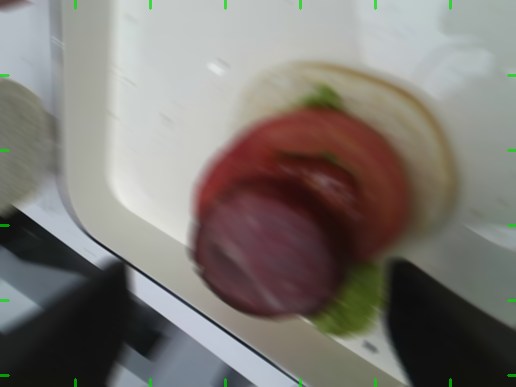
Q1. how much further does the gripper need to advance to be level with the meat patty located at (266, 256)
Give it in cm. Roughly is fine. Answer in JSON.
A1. {"value_cm": 2}

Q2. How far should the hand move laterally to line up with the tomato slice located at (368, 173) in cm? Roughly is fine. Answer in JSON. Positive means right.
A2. {"right_cm": 3}

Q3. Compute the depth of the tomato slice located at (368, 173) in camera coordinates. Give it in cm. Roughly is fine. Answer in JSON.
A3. {"value_cm": 12}

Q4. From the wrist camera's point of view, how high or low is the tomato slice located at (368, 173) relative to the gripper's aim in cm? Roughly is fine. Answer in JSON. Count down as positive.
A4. {"down_cm": -3}

